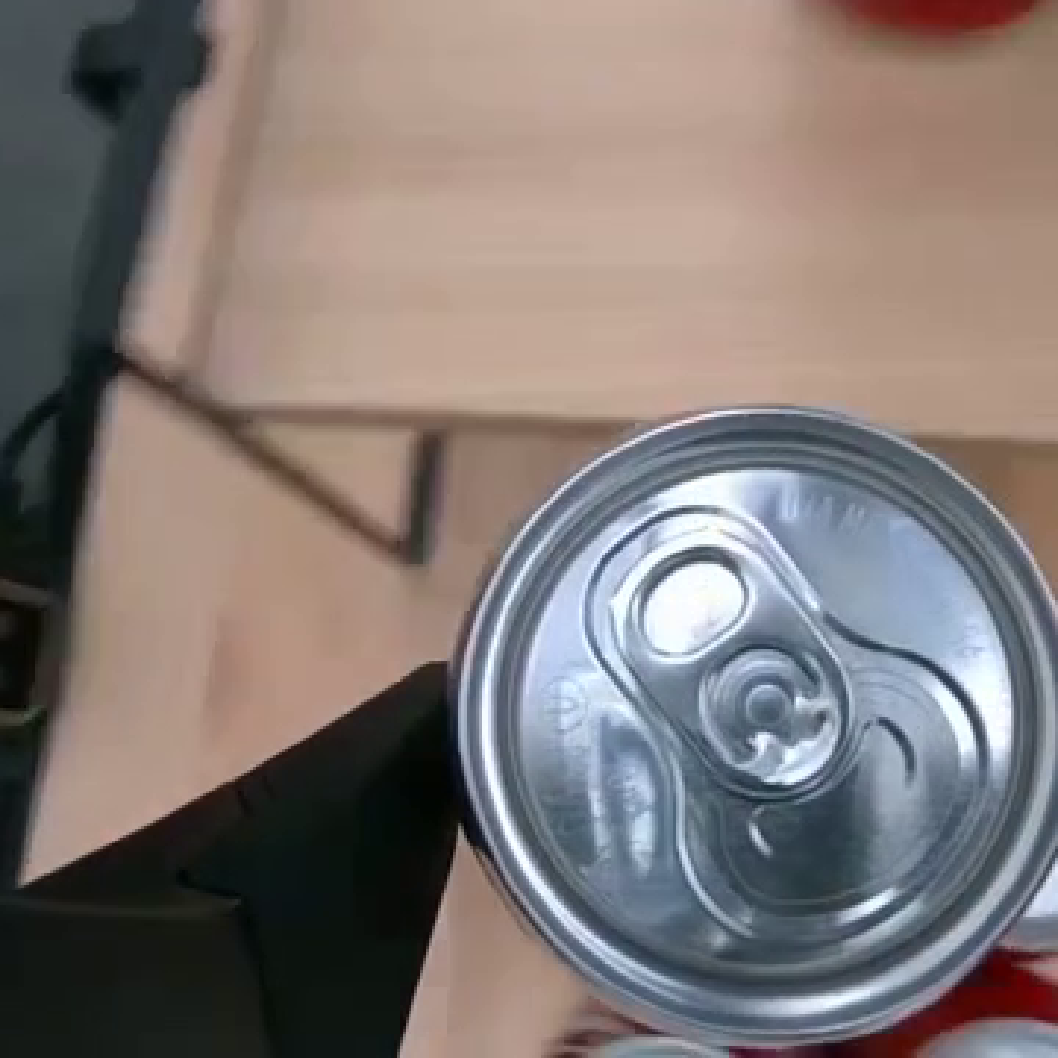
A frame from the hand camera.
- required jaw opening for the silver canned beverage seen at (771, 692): 2 in
